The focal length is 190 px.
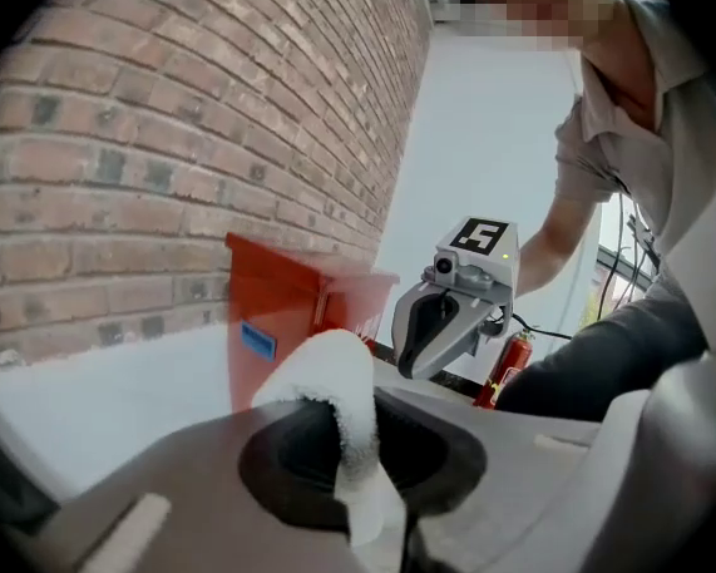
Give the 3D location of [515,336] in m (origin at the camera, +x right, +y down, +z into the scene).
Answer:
(0.699, 0.215, 0.679)

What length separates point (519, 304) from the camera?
31.08 inches

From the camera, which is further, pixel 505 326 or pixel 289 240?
pixel 289 240

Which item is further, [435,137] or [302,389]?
[435,137]

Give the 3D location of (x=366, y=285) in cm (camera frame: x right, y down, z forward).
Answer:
(1.4, -0.2, 30.3)

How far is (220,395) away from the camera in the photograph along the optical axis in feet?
1.116

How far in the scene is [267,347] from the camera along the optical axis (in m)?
0.236

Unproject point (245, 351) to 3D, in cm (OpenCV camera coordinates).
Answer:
(-18.1, 10.4, 26.6)

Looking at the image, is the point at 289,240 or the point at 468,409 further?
the point at 289,240

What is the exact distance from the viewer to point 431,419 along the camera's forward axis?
0.061 m

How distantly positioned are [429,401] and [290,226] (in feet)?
1.595

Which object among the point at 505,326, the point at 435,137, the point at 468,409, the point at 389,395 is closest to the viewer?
the point at 468,409

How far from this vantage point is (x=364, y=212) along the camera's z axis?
78.7cm

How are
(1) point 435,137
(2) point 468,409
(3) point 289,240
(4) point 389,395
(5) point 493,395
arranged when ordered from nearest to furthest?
(2) point 468,409, (4) point 389,395, (3) point 289,240, (5) point 493,395, (1) point 435,137

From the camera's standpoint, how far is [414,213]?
996 mm

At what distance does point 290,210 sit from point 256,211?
0.099 meters

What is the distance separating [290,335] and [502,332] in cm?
24.6

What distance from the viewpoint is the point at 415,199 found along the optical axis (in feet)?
3.234

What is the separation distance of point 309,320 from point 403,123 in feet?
3.794

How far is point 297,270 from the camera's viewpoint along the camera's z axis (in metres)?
0.191

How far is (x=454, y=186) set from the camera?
2.992 ft

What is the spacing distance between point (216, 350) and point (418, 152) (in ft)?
4.196

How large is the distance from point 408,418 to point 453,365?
1.057 m
